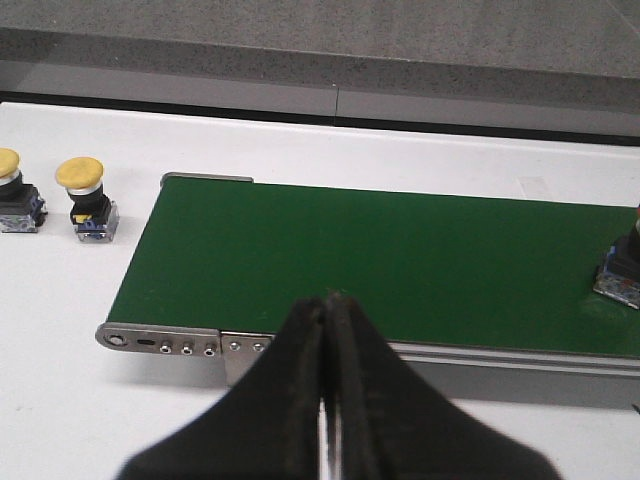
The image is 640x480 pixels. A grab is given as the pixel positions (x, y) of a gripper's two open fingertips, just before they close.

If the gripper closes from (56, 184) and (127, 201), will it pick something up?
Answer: Yes

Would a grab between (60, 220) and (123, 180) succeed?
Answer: Yes

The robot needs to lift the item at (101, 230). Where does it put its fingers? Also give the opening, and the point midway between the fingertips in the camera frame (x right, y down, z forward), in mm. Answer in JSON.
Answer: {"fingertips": [[53, 207], [123, 187]], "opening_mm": 58, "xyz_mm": [-205, -18, 437]}

